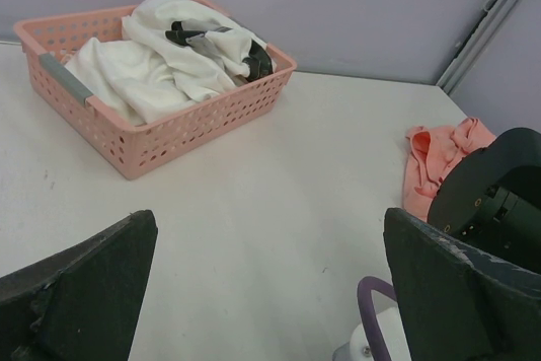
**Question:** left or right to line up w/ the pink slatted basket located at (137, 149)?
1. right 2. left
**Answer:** 2

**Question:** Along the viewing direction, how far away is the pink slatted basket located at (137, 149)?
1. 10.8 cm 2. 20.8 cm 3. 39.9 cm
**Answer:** 3

